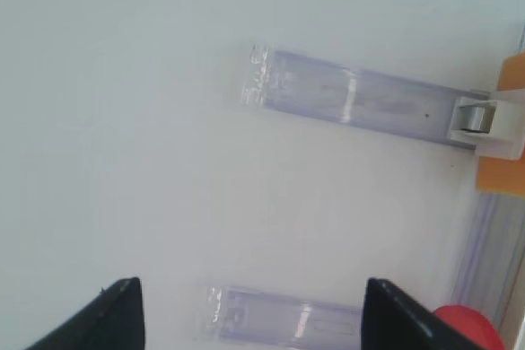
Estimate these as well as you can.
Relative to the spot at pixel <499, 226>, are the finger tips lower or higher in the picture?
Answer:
lower
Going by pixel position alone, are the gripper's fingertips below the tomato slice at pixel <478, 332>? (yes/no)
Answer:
no
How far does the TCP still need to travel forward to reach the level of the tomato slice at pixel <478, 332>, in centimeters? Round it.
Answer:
9 centimeters
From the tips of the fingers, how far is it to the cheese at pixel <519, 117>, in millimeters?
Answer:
194 millimeters
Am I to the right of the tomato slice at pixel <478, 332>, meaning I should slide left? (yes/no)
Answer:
no
